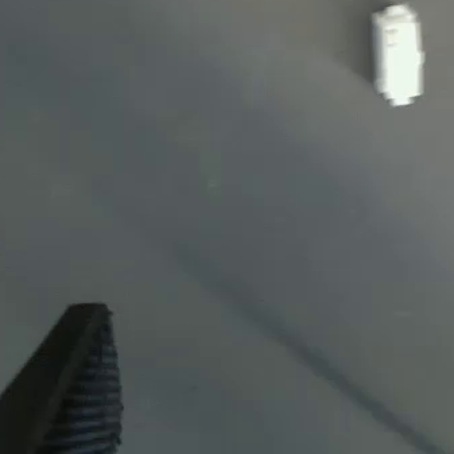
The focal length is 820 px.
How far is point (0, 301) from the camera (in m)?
0.303
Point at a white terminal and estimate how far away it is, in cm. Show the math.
Location: (396, 39)
Endpoints: (396, 4), (400, 105)
Apparent size = sqrt((400 - 396)^2 + (105 - 4)^2) = 101 px
True size: about 3.3 cm
Depth = focal length * true size / apparent size = 820 * 3.3 / 101 = 26.8 cm
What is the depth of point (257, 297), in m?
0.301
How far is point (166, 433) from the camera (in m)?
0.317
